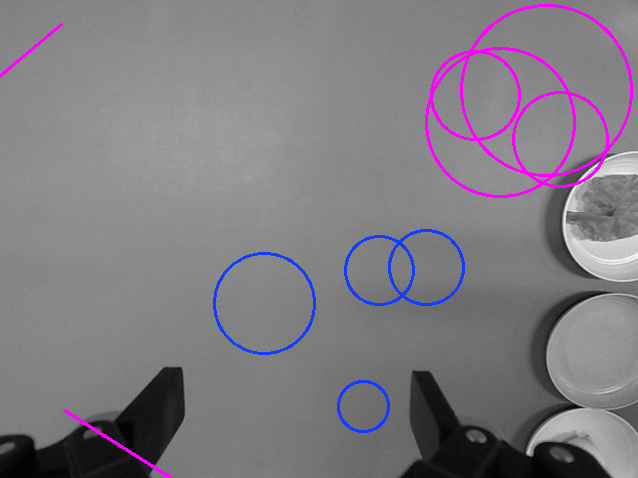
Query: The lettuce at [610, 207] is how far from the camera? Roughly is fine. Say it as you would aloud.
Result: Five hundred eighty-eight millimetres.
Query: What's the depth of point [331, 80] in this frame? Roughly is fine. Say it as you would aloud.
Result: Five hundred eighty-three millimetres.
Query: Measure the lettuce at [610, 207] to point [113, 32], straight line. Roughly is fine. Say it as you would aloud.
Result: Eight hundred four millimetres.
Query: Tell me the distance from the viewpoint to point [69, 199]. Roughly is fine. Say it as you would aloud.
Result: Six hundred sixteen millimetres.
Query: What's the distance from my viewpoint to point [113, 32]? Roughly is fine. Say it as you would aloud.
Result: Five hundred seventy-nine millimetres.
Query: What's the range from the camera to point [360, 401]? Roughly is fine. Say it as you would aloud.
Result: Six hundred fifty-five millimetres.
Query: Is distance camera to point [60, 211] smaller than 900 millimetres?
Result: Yes.
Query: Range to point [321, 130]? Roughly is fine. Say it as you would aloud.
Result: Five hundred ninety-three millimetres.
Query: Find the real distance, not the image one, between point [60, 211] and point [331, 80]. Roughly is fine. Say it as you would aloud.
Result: Four hundred eighty millimetres.
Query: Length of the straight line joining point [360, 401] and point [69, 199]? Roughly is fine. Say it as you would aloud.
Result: Five hundred eighty-one millimetres.
